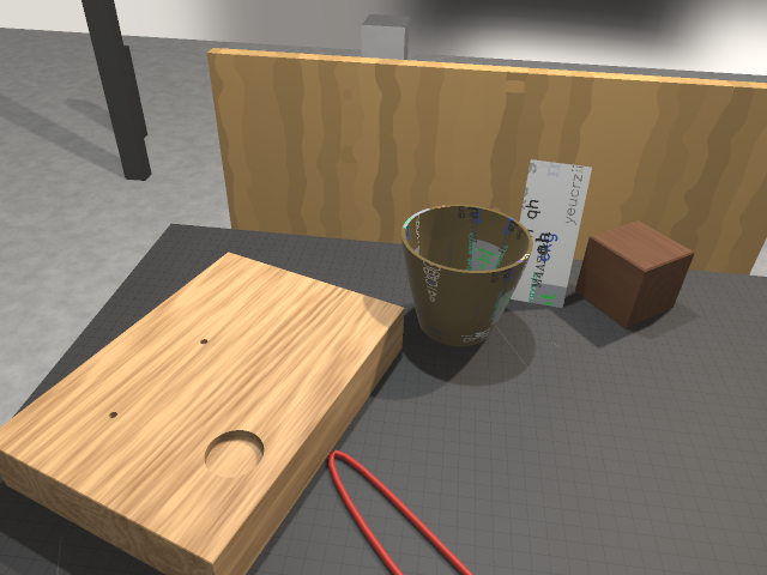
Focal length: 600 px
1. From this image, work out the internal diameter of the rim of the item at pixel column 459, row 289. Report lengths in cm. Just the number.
9
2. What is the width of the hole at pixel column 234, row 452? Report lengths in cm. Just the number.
3
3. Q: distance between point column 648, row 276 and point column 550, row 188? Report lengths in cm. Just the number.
10
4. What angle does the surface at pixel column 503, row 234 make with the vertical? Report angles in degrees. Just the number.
10
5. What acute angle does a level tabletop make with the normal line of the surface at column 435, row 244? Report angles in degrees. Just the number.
12
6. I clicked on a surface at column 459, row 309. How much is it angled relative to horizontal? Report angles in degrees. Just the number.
77
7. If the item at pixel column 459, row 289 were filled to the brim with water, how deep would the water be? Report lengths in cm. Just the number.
7
